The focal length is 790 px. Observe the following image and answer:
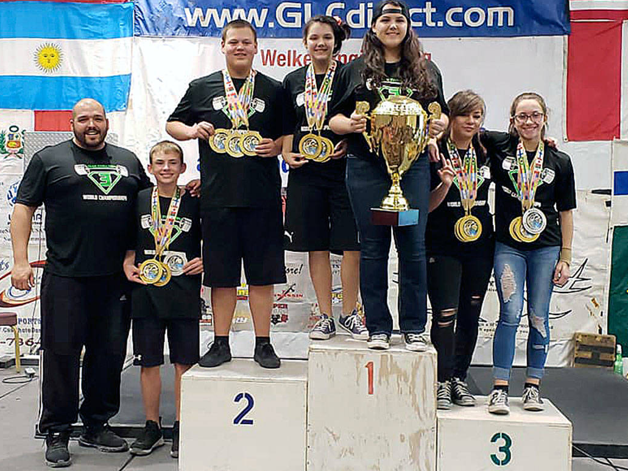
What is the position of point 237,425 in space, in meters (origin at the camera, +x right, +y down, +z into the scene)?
(-0.32, 0.79, 3.30)

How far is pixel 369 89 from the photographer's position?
3.15 metres

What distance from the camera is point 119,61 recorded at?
5.75m

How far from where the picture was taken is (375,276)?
3.25 metres

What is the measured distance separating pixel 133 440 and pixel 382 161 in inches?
69.5

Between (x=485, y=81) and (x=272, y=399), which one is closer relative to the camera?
(x=272, y=399)

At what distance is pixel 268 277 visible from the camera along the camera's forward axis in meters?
3.49

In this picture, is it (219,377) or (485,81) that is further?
(485,81)

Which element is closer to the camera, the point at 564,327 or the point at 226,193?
the point at 226,193

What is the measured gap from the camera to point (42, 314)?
11.2 ft

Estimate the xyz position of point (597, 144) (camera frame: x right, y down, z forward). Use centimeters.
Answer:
(200, -64, 555)

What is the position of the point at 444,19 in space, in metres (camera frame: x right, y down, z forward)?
(0.93, -1.54, 5.61)

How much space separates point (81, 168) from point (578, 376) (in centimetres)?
344

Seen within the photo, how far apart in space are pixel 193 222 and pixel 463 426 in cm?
144

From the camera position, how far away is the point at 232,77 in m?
3.45

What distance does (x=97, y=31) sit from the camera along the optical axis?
579 cm

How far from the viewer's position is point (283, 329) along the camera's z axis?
5672 mm

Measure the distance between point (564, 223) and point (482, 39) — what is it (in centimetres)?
252

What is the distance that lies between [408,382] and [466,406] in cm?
40

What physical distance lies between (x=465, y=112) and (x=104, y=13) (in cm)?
342

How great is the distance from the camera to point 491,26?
220 inches
